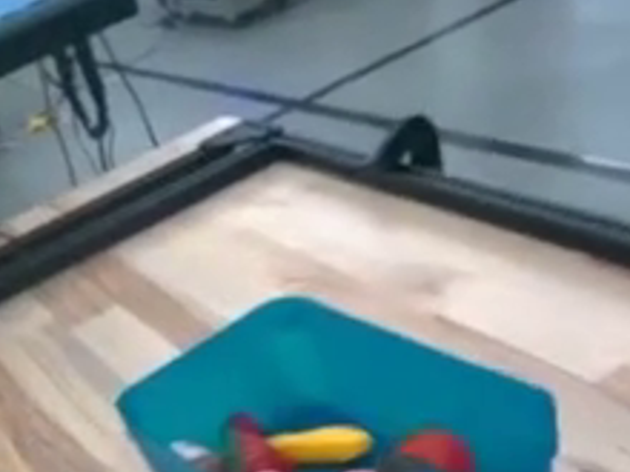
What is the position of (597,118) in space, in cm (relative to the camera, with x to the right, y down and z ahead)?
(79.5, -33.4, 305.4)

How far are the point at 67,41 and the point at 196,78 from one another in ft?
10.64

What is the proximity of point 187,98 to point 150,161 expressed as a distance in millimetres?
3217

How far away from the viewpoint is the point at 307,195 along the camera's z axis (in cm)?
81.7

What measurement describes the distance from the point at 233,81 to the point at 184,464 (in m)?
3.91

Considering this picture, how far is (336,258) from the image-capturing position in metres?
0.71

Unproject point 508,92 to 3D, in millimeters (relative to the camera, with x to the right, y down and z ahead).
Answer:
(611, -467, 3405)

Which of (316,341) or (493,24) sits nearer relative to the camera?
(316,341)

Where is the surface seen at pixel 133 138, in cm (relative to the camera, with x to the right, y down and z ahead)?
(-72.1, -39.1, 368.4)

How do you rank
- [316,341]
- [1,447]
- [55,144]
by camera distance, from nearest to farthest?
1. [316,341]
2. [1,447]
3. [55,144]

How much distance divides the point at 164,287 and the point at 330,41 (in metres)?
3.75

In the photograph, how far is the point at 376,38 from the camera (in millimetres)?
4223

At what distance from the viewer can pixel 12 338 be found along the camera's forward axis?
2.320 feet

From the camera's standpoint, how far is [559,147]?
2931 millimetres

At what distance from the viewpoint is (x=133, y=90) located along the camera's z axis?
444.0 cm

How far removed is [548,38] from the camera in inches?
146.93

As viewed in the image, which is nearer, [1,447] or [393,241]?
[1,447]

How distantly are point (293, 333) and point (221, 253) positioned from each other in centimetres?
23.5

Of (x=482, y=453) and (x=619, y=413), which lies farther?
(x=619, y=413)

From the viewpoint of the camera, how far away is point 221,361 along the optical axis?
1.691 feet

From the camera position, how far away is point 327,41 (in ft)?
14.37

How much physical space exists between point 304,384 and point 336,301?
0.12 metres

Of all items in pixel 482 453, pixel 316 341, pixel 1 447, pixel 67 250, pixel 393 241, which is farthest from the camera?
pixel 67 250
